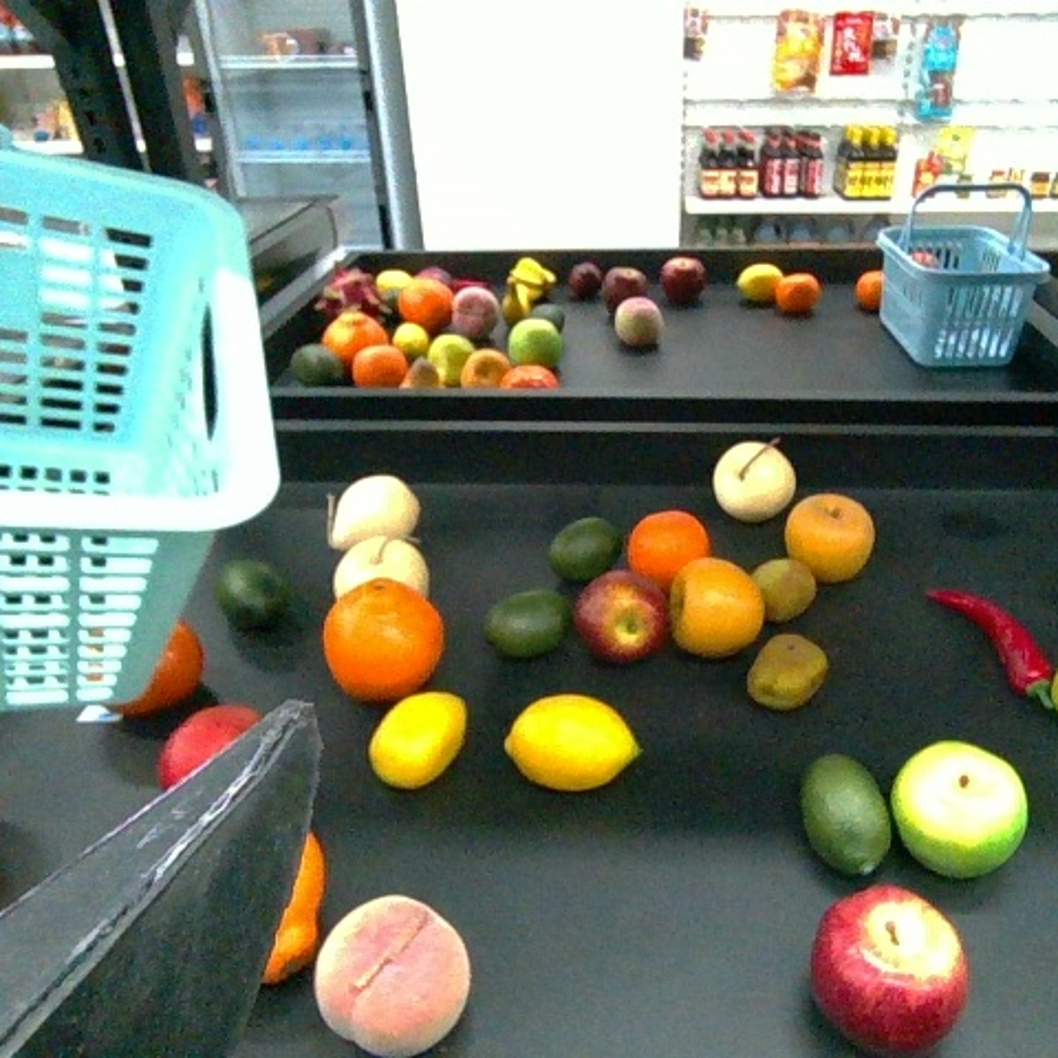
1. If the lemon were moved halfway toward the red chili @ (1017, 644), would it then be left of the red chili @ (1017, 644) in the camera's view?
yes
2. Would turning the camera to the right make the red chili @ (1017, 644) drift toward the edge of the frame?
no
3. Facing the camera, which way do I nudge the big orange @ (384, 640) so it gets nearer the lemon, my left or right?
left
